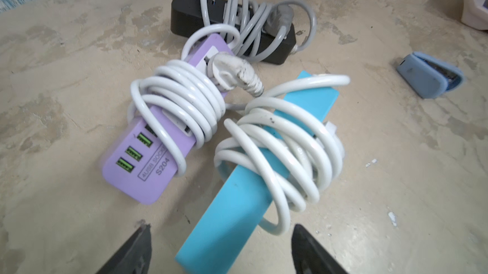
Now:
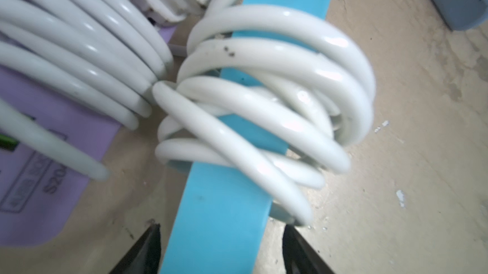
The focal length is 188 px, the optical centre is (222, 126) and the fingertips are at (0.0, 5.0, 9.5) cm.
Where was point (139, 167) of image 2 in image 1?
[196, 176]
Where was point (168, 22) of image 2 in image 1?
[225, 90]
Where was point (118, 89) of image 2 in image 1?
[203, 121]
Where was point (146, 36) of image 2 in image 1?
[216, 96]
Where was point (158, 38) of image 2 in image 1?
[221, 98]
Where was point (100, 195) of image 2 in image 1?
[171, 190]
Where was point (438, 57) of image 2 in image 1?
[413, 117]
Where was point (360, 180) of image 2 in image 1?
[356, 201]
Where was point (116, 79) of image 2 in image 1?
[203, 116]
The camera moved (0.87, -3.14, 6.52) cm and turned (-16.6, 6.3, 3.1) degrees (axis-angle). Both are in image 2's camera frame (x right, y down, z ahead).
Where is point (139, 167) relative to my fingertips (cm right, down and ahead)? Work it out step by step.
Match in image 1: (196, 176)
Lens distortion: small
With the camera's turn undone = (196, 176) rotated by (16.6, -6.3, -3.1) degrees = (177, 123)
Disparity in y = 123 - 167 = -44 px
Pixels from centre = 123 - 126 = -3 px
Depth = (focal length * move down - pixels from centre * move ahead) / disparity = (188 * (-3.14) - (-3) * 6.52) / (-44) = (-590.32 - (-19.56)) / (-44) = -570.76 / (-44) = 13.0 cm
Right of the camera = (x - centre x) * depth / focal length = (139 - 222) * 13.0 / 188 = -5.7 cm
Down from the camera = (y - centre y) * depth / focal length = (167 - 126) * 13.0 / 188 = 2.8 cm
Offset = (right, down, depth) - fingertips = (-5.7, 2.8, 13.0) - (0.0, 5.0, 9.5) = (-5.7, -2.2, 3.5) cm
Would the fingertips close on that exact spot? no
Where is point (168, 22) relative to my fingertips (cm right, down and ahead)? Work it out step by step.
Match in image 1: (225, 90)
Lens distortion: small
With the camera's turn undone = (225, 90) rotated by (16.6, -6.3, -3.1) degrees = (200, 28)
Disparity in x = 200 - 168 = 32 px
Pixels from centre = 200 - 222 = -22 px
Depth = (focal length * move right - pixels from centre * move ahead) / disparity = (188 * 0.87 - (-22) * 6.52) / 32 = (163.56 - (-143.44)) / 32 = 307 / 32 = 9.6 cm
Right of the camera: about -2.7 cm
Down from the camera: about -5.0 cm
Offset = (right, down, depth) - fingertips = (-2.7, -5.0, 9.6) - (0.0, 5.0, 9.5) = (-2.7, -10.0, 0.1) cm
Would the fingertips close on that exact spot? no
